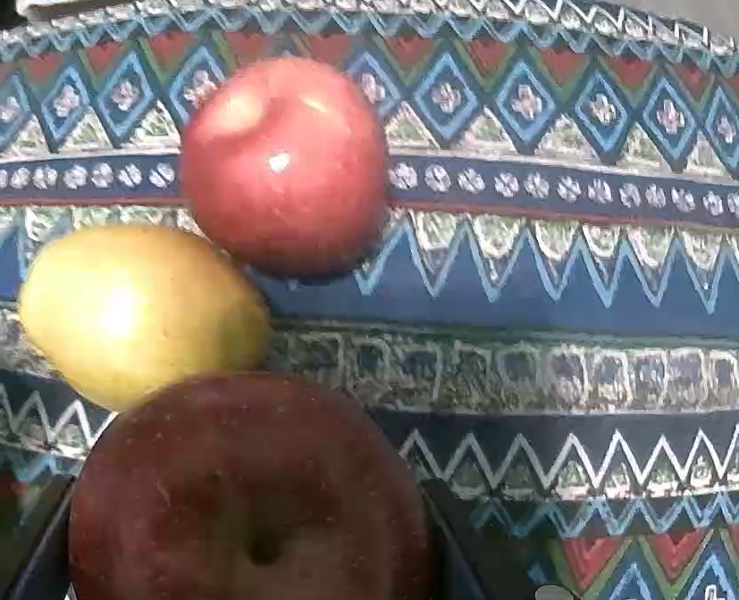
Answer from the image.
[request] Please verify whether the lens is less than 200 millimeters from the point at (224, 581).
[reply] yes
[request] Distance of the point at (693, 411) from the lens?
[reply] 180 millimeters
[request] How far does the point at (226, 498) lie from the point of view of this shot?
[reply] 78 millimeters
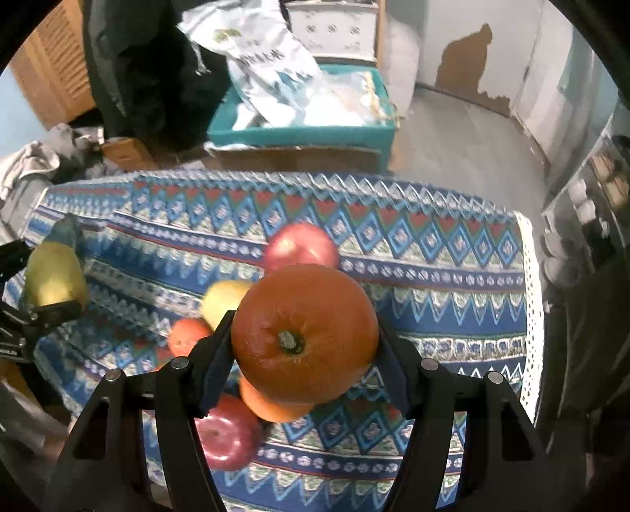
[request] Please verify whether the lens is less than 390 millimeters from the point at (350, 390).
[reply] yes
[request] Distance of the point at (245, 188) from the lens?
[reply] 281 millimeters
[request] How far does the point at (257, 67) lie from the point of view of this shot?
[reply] 353 millimeters
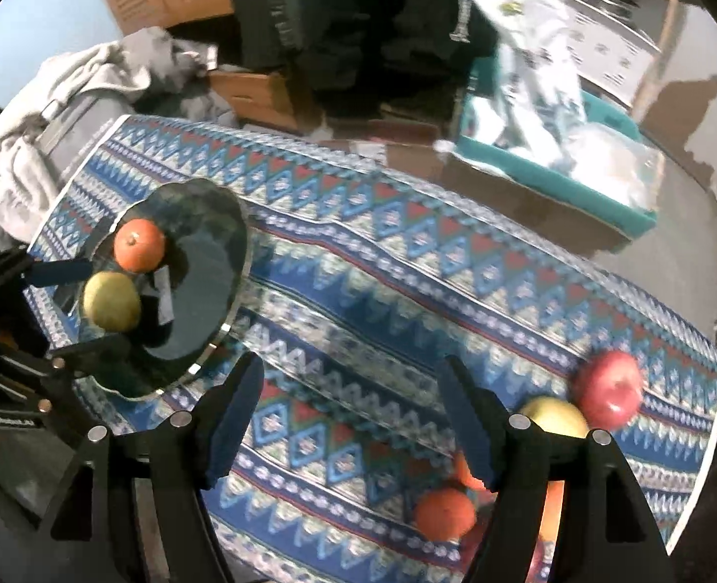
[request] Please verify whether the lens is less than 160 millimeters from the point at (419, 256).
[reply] no
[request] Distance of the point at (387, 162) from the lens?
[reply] 630 millimeters
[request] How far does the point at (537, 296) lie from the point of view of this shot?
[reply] 255 millimeters
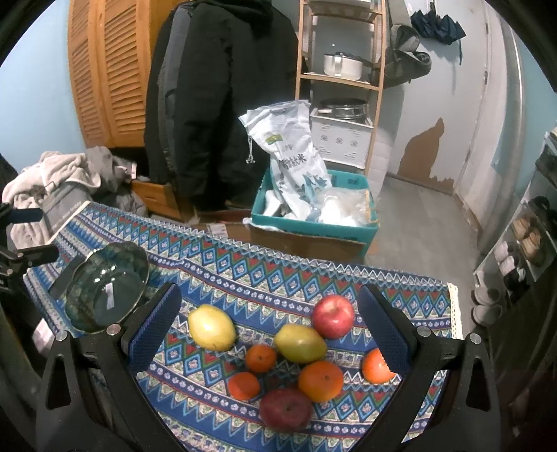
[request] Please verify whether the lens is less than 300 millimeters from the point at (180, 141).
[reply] no
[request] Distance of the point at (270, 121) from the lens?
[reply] 535 millimeters
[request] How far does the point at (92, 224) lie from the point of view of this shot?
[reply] 507 millimeters
